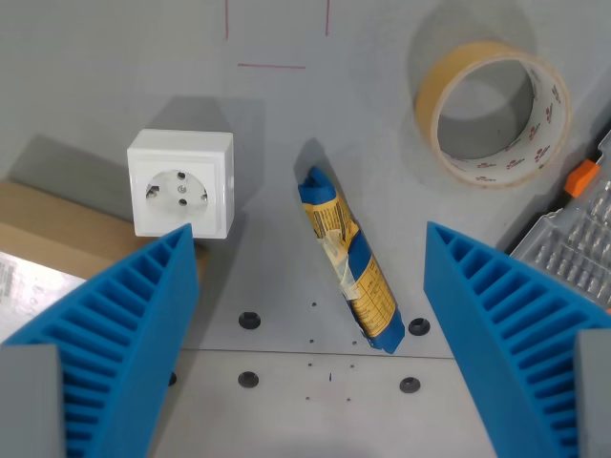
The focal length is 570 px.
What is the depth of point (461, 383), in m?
0.505
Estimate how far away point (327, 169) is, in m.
0.417
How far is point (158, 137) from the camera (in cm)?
38.7
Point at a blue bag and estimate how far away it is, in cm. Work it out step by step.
Pixel: (348, 260)
Edges: (309, 169), (394, 351)
Size in the image = √((394 - 309)² + (351 - 169)²) = 201 px
Actual size ≈ 15.7 cm
Distance from the camera = focal length × actual size / size in the image = 570 × 15.7 / 201 = 44.5 cm
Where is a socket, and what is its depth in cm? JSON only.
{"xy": [180, 183], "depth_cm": 38.7}
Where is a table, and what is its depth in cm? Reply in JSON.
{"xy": [95, 76], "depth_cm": 38.5}
